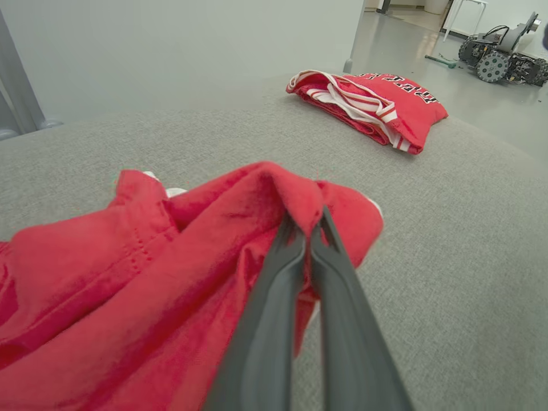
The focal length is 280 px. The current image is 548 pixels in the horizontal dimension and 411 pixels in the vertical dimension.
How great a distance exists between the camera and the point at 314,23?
799 mm

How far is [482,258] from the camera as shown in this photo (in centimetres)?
21.7

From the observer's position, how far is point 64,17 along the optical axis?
449 mm

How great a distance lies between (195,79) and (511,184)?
64.8 centimetres

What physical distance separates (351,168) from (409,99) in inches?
7.19

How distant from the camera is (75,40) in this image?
18.73 inches

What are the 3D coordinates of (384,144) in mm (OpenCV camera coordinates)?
(130, -72, 315)

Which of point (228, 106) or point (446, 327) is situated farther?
point (228, 106)

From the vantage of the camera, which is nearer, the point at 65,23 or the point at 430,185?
the point at 430,185

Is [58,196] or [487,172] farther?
[487,172]

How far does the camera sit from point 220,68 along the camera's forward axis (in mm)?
686

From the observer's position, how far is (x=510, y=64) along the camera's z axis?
2300 mm

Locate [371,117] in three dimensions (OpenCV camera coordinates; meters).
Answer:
(0.114, -0.102, 0.313)

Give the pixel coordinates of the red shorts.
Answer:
(105, 285)

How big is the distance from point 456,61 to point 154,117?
10.720 ft

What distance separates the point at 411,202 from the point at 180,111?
0.278m

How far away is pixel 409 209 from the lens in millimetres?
242

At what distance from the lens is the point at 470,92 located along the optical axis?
2074 millimetres
